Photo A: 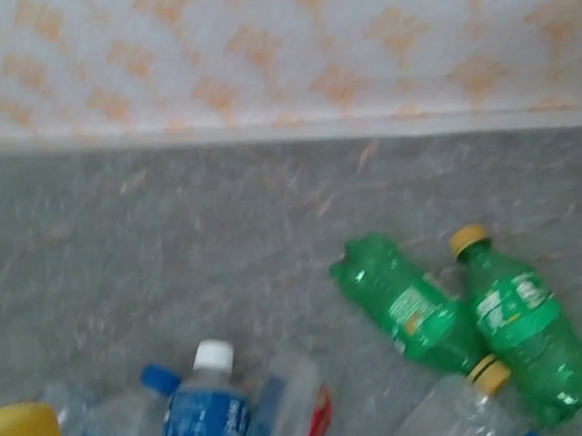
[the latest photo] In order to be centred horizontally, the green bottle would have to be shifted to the left.
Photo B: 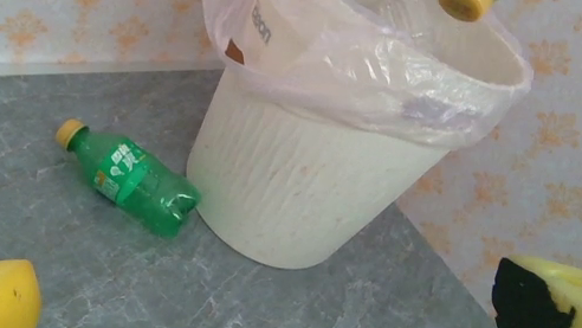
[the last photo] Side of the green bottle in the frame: left.
